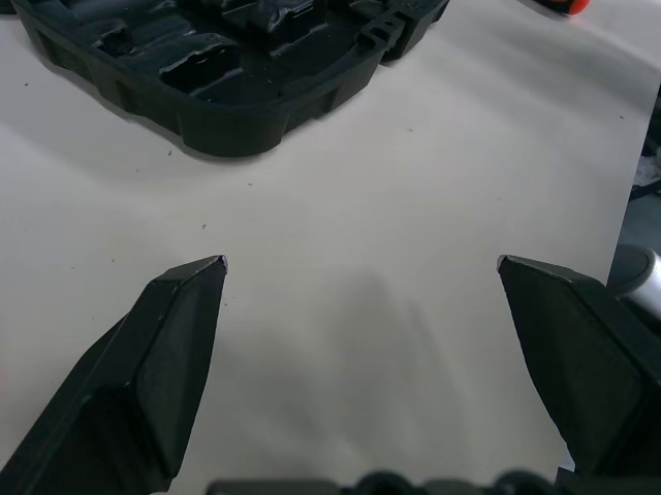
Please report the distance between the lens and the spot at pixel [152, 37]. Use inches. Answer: 6.6 in
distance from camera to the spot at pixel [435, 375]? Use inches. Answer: 5.0 in
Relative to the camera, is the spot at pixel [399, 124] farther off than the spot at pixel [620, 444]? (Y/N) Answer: Y
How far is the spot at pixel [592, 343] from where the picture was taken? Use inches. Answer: 2.7 in
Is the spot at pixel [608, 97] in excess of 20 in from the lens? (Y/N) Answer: N
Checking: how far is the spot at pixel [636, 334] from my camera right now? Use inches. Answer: 2.6 in
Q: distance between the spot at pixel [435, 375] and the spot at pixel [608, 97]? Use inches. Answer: 9.6 in
